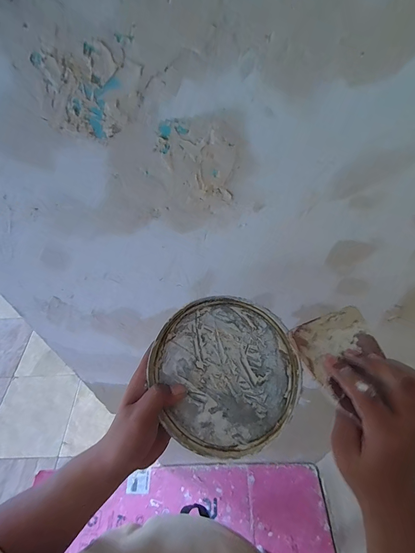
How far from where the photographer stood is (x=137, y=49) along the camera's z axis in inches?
7.45

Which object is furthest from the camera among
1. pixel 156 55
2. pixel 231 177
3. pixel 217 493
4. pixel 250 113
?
pixel 217 493

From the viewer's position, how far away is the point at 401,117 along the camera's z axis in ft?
0.725

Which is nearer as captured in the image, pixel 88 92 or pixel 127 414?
pixel 88 92

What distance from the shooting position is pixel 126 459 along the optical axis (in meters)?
0.282

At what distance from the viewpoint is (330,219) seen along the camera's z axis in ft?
0.968

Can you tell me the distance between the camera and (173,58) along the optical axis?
0.634 ft

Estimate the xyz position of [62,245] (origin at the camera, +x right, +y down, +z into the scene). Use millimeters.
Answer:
(-159, -34, 315)

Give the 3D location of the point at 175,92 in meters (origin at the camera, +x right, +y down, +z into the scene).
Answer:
(-0.023, -0.134, 0.208)

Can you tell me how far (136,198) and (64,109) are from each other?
0.086 metres

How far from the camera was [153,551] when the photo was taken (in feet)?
0.976

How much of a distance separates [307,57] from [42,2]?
16.9 centimetres

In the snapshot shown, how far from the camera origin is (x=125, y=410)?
0.931ft

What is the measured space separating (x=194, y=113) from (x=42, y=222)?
18.8 centimetres

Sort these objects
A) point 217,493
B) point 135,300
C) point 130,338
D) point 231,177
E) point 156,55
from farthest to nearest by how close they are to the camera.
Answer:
point 217,493
point 130,338
point 135,300
point 231,177
point 156,55

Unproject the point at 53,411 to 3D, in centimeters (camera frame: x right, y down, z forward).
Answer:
(-78.8, 69.0, 147.0)

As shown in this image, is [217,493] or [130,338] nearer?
[130,338]

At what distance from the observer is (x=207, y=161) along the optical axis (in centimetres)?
24.7

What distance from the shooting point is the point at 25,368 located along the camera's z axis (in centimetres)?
162.7

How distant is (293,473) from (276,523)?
7.46 inches

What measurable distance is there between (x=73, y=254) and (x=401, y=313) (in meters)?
0.452

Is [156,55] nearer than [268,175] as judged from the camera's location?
Yes

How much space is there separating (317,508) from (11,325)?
6.155 ft
